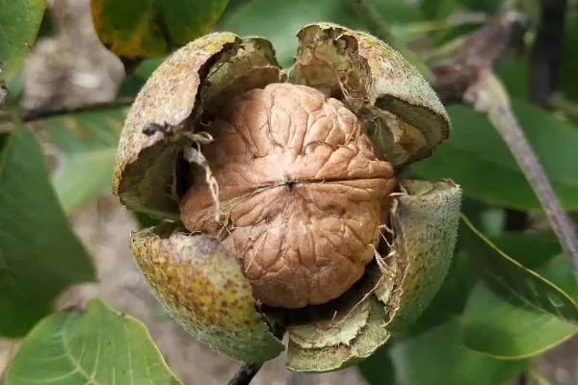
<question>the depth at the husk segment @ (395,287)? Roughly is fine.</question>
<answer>about 7in</answer>
